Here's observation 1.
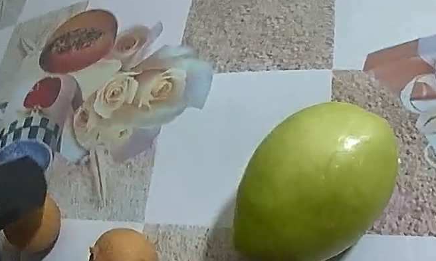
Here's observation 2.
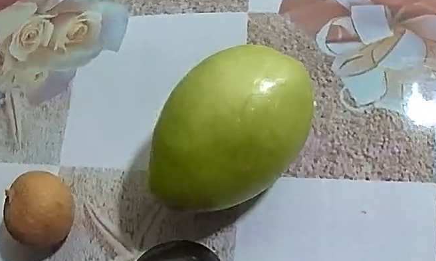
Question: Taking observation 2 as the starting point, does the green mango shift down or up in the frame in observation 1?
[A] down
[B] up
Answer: [A]

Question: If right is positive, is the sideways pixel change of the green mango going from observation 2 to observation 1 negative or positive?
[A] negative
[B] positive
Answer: [B]

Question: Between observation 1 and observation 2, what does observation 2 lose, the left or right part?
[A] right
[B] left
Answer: [B]

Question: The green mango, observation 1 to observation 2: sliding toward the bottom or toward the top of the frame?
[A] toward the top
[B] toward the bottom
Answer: [A]

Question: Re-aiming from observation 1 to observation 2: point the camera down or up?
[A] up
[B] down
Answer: [B]

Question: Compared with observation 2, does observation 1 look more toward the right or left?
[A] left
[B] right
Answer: [A]

